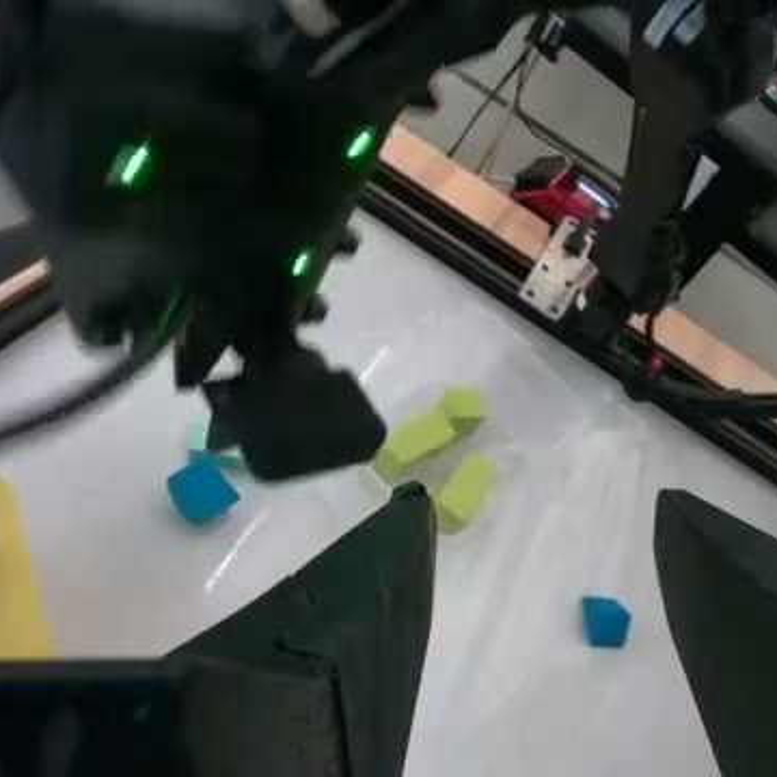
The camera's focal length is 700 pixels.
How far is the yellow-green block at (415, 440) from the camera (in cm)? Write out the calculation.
Actual span ~ 6.8 cm
Endpoints: (376, 471), (445, 418)
Span in the image = sqrt((445 - 376)**2 + (471 - 418)**2) = 87 px
Depth = focal length * actual span / span in the image = 700 * 6.8 / 87 = 54.7 cm
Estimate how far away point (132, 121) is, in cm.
19.9
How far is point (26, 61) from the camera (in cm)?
19.3
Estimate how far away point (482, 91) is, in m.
2.676
